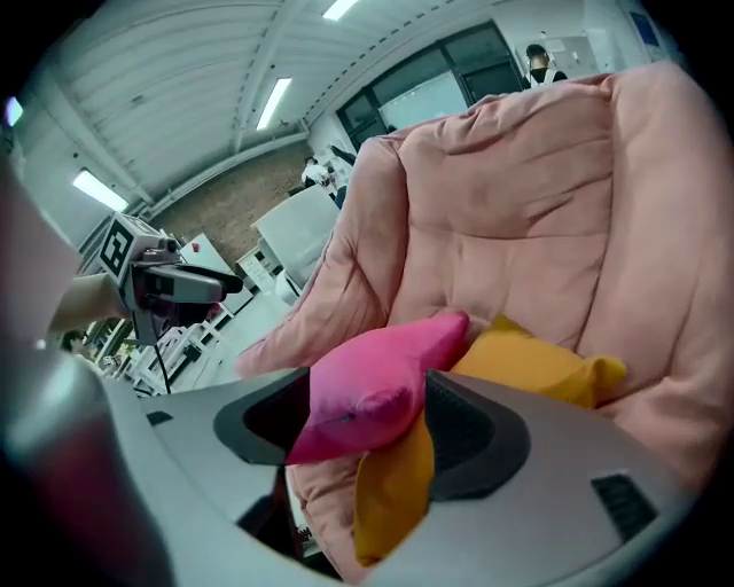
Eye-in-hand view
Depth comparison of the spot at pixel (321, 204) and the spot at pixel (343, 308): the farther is the spot at pixel (321, 204).
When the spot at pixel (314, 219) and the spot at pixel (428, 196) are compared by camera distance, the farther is the spot at pixel (314, 219).
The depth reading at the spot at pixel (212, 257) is 243.1 centimeters.
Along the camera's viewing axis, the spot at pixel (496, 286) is 23.3 centimeters out.
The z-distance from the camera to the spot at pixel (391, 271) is 38.6 centimeters.
